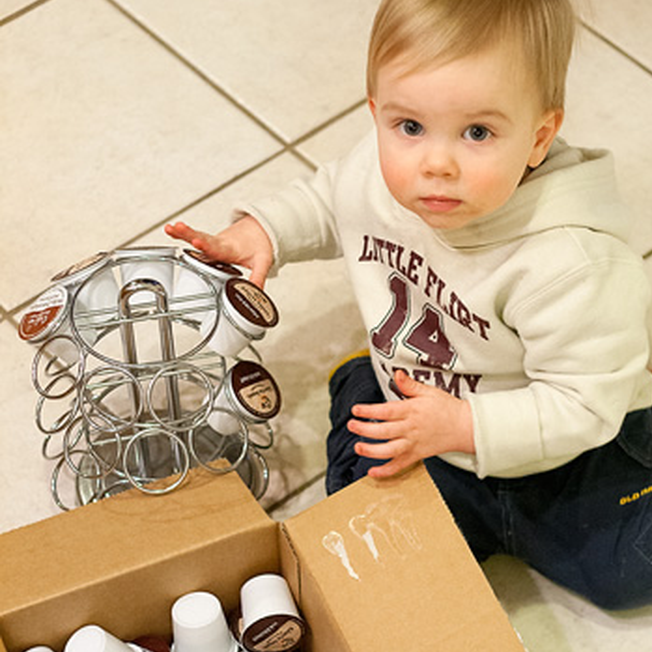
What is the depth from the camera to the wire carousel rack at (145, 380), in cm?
108.5
